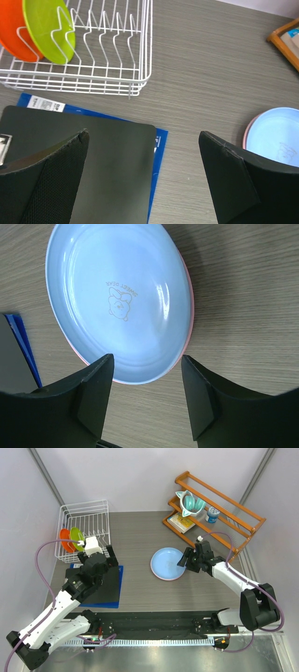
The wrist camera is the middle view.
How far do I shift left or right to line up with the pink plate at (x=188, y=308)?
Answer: Right by 1.4 in.
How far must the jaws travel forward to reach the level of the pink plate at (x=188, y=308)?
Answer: 1.5 in.
